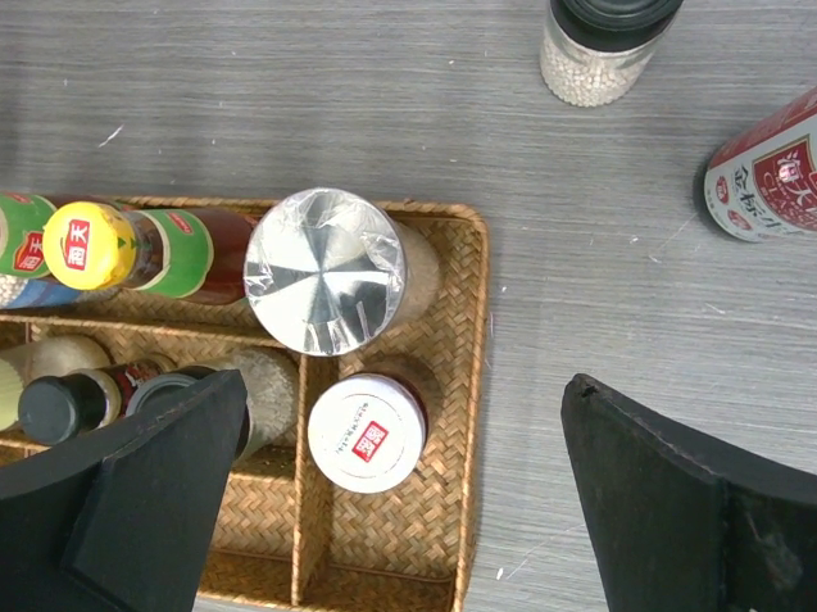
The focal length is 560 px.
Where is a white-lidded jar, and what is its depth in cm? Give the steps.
Location: (368, 416)
Opposite edges: (314, 404), (426, 439)
Size in pixels = sqrt((426 - 314)^2 + (439 - 404)^2) = 117 px
Real size: about 6.1 cm
Depth = focal length * real size / size in pixels = 560 * 6.1 / 117 = 29.2 cm
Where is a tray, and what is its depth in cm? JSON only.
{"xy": [322, 551], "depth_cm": 38.6}
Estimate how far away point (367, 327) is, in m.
0.224
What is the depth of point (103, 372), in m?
0.345
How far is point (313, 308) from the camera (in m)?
0.227
